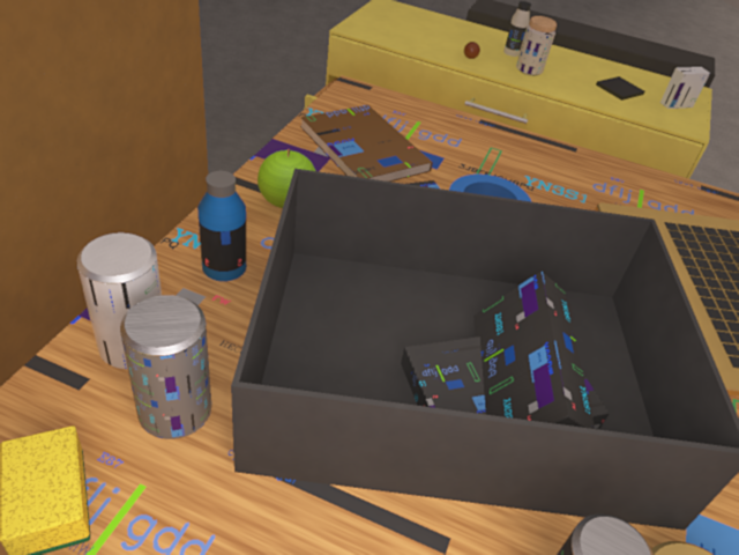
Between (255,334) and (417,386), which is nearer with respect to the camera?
(255,334)

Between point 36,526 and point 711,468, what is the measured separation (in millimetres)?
513

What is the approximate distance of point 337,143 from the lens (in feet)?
3.12

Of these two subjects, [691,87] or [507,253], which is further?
[691,87]

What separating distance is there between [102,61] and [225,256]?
502mm

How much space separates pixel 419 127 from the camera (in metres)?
1.05

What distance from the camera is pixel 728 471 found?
511 mm

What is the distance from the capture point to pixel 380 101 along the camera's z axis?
1.10m

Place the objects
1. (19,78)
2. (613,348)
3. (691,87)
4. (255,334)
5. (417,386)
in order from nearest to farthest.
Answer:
(255,334), (417,386), (613,348), (19,78), (691,87)

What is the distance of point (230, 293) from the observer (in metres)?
0.72

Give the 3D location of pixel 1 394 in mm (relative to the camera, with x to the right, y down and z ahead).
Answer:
(-336, 107, 594)

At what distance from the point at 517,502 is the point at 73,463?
369 mm

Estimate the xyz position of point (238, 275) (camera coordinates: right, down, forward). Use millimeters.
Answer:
(-149, -2, 741)

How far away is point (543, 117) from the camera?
149.7 centimetres

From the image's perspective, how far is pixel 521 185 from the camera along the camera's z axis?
95.9 centimetres

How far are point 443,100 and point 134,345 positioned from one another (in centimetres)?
122.6

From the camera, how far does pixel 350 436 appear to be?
0.52 meters

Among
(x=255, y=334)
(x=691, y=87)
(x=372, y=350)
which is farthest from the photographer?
(x=691, y=87)

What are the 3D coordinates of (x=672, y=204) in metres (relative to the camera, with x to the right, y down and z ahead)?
(0.452, -0.109, 0.971)

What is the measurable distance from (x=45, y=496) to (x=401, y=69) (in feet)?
4.29

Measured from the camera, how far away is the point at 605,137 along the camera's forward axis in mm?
1466

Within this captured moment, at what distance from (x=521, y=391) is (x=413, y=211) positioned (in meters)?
0.24
